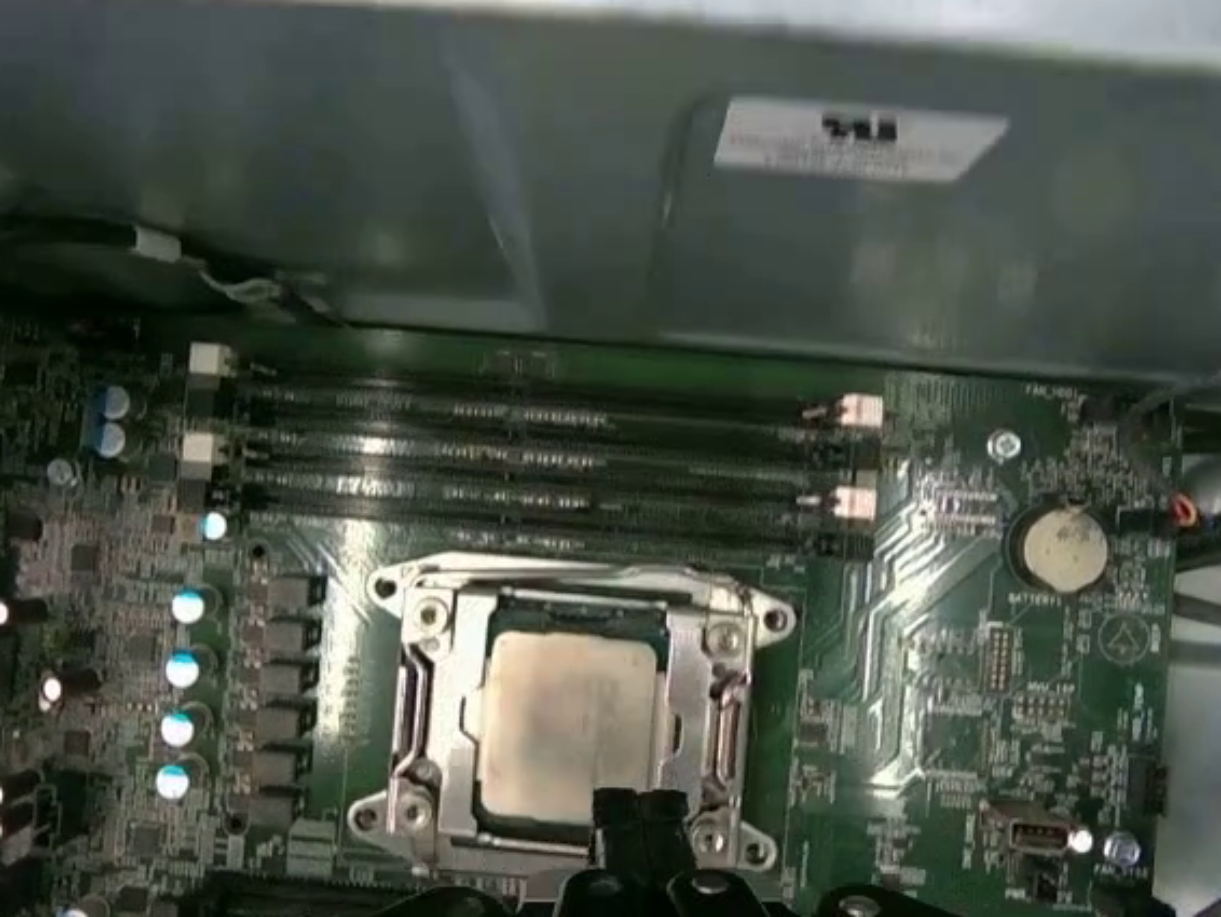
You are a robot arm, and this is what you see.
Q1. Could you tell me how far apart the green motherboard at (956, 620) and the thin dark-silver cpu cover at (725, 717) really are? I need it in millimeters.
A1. 61 mm

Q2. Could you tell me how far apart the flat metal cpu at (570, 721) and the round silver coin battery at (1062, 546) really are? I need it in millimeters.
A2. 122 mm

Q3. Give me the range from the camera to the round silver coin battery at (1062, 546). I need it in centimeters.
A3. 19.9 cm

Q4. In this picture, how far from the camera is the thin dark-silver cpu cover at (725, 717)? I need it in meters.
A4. 0.199 m

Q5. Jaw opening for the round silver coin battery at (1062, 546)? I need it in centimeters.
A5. 2.1 cm

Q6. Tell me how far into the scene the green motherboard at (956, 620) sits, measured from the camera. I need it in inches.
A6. 8.1 in

